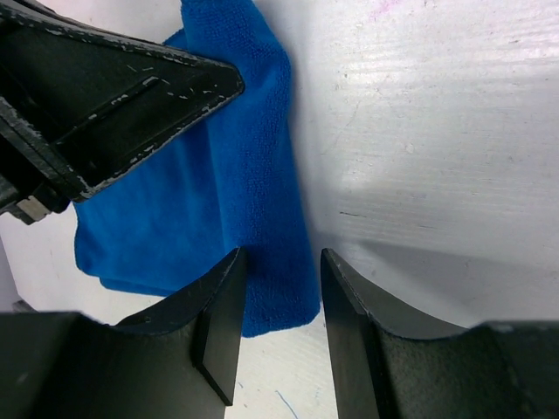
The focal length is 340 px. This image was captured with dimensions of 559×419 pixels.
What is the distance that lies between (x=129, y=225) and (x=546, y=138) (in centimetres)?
24.7

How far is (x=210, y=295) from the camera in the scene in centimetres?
9.1

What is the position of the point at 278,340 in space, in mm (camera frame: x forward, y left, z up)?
(214, 5, -79)

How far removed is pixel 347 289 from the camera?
0.096 meters

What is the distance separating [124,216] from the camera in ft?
0.833

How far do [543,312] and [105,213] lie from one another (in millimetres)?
283

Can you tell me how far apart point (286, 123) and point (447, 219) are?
0.081 meters

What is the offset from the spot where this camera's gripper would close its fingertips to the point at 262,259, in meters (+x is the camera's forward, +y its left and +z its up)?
(0.009, 0.010, -0.003)

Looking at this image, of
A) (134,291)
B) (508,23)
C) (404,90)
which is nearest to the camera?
(508,23)

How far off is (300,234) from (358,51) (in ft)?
0.269

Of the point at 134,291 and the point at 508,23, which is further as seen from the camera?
the point at 134,291

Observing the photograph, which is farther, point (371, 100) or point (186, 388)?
point (371, 100)

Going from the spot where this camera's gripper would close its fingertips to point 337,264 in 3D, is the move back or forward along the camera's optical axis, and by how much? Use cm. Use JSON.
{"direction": "back", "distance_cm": 2.9}

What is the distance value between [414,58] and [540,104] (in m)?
0.044

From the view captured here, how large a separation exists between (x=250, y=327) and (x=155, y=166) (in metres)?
0.117

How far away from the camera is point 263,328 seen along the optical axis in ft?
0.527

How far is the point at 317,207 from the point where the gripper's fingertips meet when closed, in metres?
0.034

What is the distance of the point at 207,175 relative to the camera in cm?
18.4

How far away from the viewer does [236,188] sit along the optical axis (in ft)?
0.515

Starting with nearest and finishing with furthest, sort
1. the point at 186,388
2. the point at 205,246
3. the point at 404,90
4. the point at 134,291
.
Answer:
the point at 186,388 < the point at 404,90 < the point at 205,246 < the point at 134,291

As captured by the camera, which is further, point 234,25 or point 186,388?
point 234,25

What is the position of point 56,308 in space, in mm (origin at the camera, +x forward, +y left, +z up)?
(519, 352, -143)

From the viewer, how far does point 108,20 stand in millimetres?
238

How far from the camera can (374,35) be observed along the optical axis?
0.132m

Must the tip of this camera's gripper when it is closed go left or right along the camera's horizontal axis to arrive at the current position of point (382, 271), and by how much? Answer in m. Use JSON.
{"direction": "right", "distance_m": 0.045}

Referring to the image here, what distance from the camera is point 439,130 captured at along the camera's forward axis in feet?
0.416

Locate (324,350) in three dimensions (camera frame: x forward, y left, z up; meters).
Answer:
(0.192, -0.021, -0.076)
